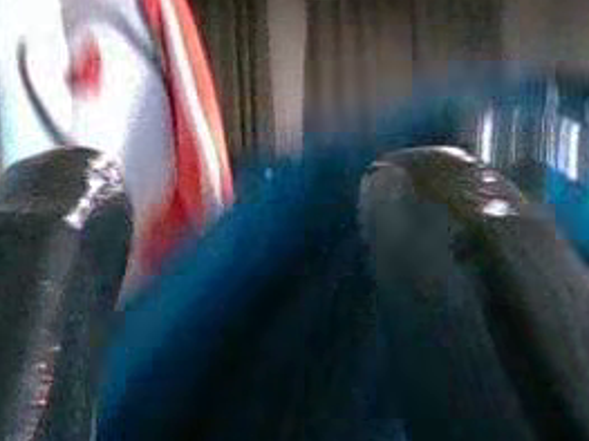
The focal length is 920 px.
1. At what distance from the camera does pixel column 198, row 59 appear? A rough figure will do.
Approximately 481 mm.
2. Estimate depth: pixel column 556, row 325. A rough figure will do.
It's about 70 mm away.
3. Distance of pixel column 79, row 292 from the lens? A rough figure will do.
Pixel column 79, row 292 sits about 72 mm away.
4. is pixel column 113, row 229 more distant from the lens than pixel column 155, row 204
no
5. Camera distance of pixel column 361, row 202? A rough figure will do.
Somewhere near 109 mm.
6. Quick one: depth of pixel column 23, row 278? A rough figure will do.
69 mm, roughly.
